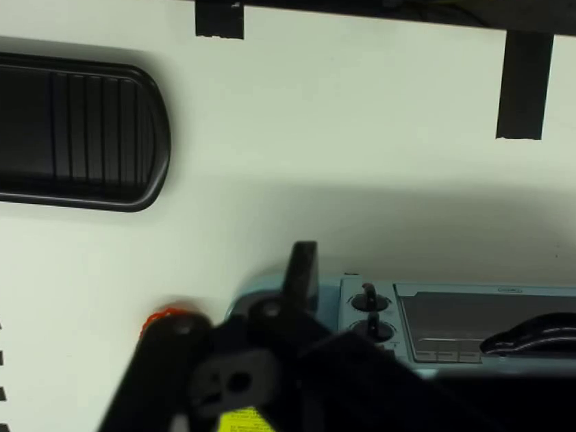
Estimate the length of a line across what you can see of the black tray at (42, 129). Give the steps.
Real span: about 15.2 cm
Edges: (33, 202), (47, 57)
Span in the image = sqrt((47 - 33)^2 + (202 - 57)^2) = 146 px
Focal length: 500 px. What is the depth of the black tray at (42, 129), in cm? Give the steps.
Depth = focal length * real span / span in the image = 500 * 15.2 / 146 = 52.1 cm
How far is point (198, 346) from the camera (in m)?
0.102
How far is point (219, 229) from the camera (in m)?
0.568
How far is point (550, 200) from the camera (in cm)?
56.4
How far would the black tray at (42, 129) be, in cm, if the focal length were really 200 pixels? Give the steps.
Depth = focal length * real span / span in the image = 200 * 15.2 / 146 = 20.8 cm
